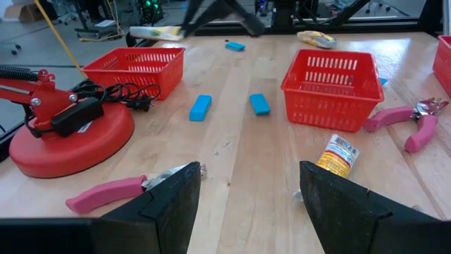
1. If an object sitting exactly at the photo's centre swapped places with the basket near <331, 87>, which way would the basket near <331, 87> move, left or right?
left
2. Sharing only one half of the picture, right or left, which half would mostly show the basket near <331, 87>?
right
